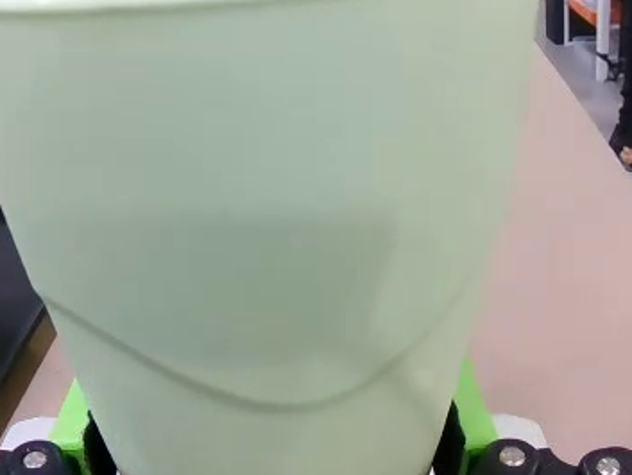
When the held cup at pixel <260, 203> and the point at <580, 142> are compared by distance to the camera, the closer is the held cup at pixel <260, 203>.
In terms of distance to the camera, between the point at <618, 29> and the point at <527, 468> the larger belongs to the point at <618, 29>.
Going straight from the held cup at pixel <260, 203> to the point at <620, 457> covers 8 cm.
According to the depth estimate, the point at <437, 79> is 6 cm from the camera.
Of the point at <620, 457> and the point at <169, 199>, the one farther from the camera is the point at <620, 457>.
